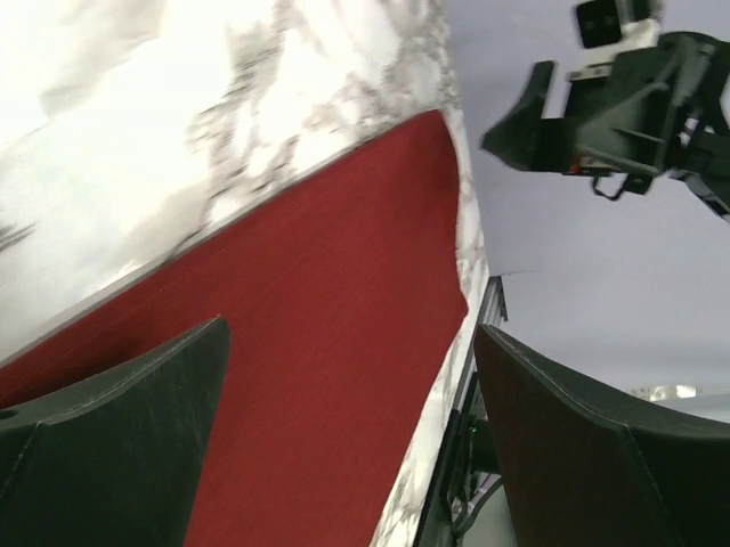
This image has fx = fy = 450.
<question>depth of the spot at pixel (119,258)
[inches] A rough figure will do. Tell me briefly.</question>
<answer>Estimated at 6 inches.</answer>
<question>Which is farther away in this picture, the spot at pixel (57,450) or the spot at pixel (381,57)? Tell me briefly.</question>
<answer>That's the spot at pixel (381,57).</answer>
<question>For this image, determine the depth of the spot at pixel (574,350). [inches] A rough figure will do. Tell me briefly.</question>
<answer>Around 32 inches.</answer>
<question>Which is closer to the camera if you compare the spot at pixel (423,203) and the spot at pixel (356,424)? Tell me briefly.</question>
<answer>It looks like the spot at pixel (356,424) is nearer.</answer>
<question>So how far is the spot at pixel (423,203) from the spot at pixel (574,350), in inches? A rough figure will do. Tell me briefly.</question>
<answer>Looks like 21 inches.</answer>
